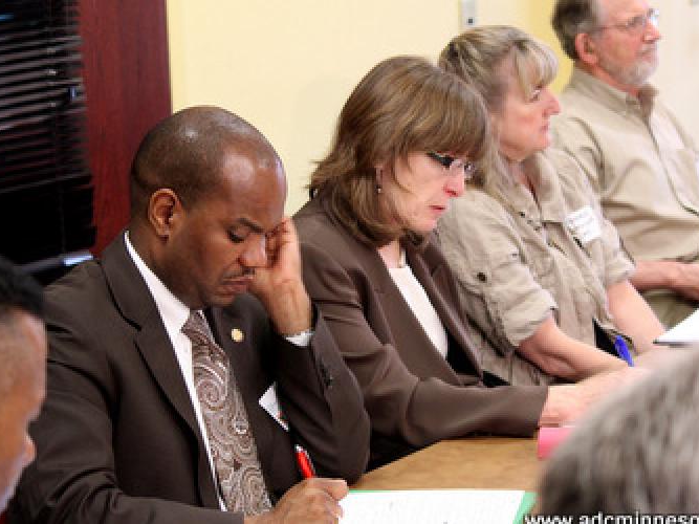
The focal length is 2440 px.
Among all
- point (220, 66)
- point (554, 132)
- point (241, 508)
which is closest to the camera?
point (241, 508)

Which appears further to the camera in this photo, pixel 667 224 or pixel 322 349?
pixel 667 224

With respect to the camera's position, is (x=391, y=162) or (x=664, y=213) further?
(x=664, y=213)

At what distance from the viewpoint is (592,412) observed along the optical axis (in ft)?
5.40

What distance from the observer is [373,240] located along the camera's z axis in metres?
5.75

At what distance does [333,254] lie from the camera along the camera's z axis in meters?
5.56

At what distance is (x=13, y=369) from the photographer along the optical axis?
2.65 m

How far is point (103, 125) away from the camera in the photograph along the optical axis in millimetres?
6046

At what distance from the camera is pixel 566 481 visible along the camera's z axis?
1.58 m

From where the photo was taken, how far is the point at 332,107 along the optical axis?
25.6 feet

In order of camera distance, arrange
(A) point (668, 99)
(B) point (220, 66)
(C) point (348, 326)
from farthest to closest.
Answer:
(A) point (668, 99) > (B) point (220, 66) > (C) point (348, 326)

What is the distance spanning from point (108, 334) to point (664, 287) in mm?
4773

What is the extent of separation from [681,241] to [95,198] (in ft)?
11.5

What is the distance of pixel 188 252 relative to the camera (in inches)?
171

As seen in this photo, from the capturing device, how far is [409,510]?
13.3 ft

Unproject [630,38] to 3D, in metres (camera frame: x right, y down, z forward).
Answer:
(1.08, -0.86, 9.36)

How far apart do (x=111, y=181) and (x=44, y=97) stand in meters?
0.45

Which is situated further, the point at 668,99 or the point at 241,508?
the point at 668,99

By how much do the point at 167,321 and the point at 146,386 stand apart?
0.79ft

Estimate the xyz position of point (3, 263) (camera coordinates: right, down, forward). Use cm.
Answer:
(-39, 0, 276)

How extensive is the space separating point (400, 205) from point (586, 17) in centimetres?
379

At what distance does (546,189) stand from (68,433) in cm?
359

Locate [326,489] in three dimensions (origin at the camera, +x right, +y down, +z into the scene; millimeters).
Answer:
(-38, 378, 4047)
